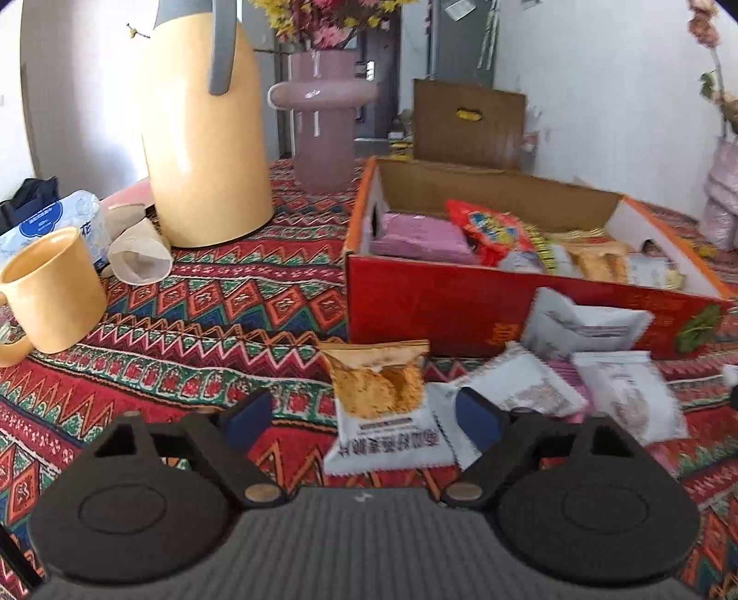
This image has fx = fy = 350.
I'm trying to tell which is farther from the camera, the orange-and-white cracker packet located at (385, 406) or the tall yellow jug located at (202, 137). tall yellow jug
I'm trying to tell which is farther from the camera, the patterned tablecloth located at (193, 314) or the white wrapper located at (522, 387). patterned tablecloth
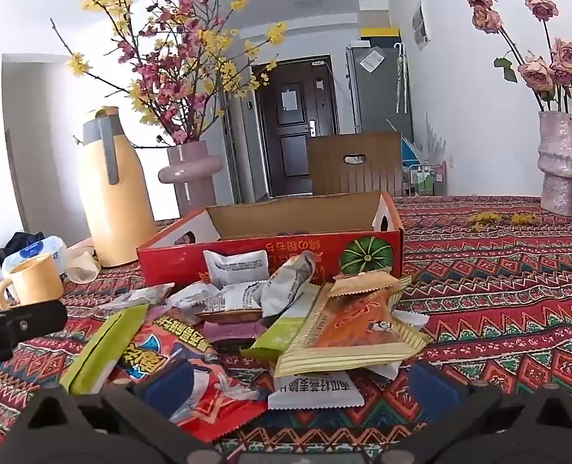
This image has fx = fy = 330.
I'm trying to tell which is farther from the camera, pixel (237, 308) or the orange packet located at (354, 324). pixel (237, 308)
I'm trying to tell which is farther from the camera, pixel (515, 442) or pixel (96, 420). pixel (96, 420)
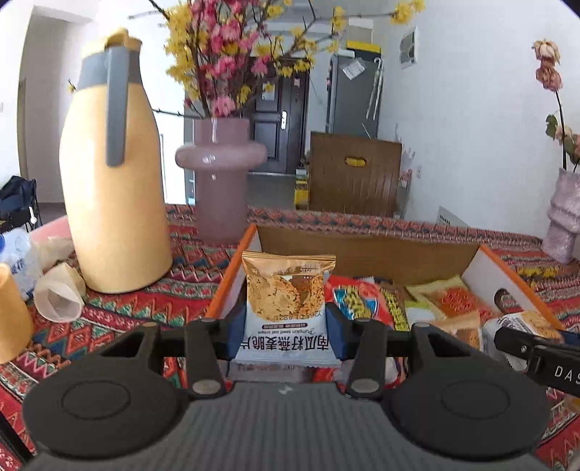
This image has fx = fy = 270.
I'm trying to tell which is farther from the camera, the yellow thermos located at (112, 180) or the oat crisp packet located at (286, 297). yellow thermos
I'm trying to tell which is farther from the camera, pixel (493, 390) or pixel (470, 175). pixel (470, 175)
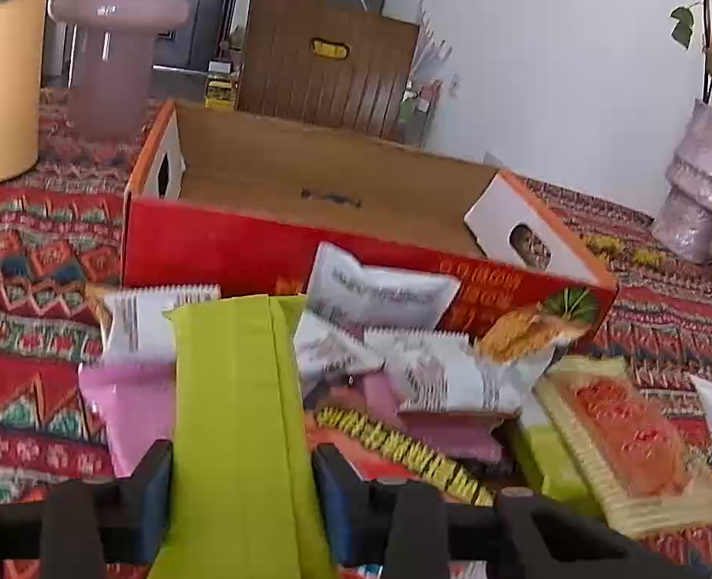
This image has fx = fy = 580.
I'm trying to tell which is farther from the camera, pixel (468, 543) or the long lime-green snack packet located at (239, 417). long lime-green snack packet located at (239, 417)
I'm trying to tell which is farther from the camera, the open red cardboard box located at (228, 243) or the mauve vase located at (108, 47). mauve vase
